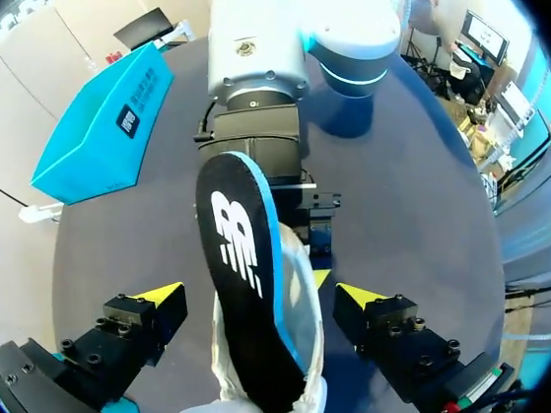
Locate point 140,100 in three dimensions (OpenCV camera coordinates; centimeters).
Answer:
(-27.7, -22.5, 32.6)

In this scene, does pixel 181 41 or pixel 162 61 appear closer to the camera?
pixel 162 61

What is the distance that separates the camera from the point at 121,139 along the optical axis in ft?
0.918

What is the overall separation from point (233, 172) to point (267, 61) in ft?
0.341

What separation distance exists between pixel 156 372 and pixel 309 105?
0.502 metres

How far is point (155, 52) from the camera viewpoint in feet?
1.157

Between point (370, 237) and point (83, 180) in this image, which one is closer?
point (370, 237)

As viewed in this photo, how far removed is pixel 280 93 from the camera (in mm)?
154

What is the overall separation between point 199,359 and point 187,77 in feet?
1.991

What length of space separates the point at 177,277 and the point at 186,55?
2.209 ft

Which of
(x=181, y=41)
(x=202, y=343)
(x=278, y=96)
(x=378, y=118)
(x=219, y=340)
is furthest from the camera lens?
(x=181, y=41)

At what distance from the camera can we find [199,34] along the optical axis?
1.076 m

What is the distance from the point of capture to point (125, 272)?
0.259m

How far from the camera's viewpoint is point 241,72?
135 millimetres

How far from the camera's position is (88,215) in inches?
12.44

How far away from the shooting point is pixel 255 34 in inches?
5.02

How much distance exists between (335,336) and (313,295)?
10.9cm

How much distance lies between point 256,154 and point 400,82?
1.488 feet

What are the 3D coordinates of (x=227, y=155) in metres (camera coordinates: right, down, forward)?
(-0.023, -0.024, 0.095)

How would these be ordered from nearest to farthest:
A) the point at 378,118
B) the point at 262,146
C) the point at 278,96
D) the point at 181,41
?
the point at 262,146, the point at 278,96, the point at 378,118, the point at 181,41

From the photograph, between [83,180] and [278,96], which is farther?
[83,180]

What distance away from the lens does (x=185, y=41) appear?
3.349 ft

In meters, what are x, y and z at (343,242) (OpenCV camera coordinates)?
(0.083, 0.044, 0.243)
